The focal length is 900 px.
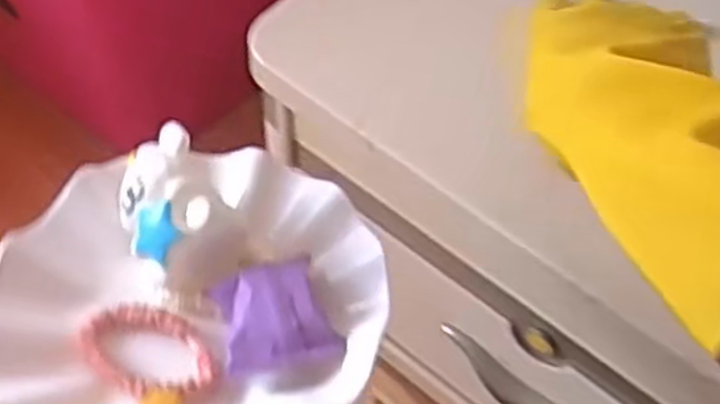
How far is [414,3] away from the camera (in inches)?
27.00

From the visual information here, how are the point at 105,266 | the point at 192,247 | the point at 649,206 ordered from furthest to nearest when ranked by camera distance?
the point at 105,266 > the point at 192,247 > the point at 649,206

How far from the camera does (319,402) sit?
15.25 inches

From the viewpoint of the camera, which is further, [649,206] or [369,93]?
[369,93]

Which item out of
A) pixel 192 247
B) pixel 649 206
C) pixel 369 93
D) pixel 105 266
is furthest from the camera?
pixel 369 93

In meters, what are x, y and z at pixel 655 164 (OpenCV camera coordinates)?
(0.122, -0.016, 0.373)

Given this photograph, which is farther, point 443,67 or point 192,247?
point 443,67

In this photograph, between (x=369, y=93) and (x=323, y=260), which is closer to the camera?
(x=323, y=260)

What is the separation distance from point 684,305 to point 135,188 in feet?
0.810

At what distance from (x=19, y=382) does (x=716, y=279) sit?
292 mm

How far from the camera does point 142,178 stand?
16.77 inches

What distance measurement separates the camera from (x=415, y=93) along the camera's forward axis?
0.668 metres

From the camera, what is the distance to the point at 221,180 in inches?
18.64

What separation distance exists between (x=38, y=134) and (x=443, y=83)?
0.564m

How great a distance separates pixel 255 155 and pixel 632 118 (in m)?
0.192

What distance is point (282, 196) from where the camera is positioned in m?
0.464

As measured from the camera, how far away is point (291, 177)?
1.533 feet

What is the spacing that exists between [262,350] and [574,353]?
305mm

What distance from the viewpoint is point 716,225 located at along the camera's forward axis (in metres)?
0.346

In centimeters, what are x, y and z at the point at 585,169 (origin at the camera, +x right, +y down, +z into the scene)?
(9.8, -1.4, 39.5)

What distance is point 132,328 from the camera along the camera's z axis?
41.7cm

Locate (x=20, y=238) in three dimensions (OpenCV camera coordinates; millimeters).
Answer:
(-167, 18, 440)

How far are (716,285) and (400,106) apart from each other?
0.356 metres
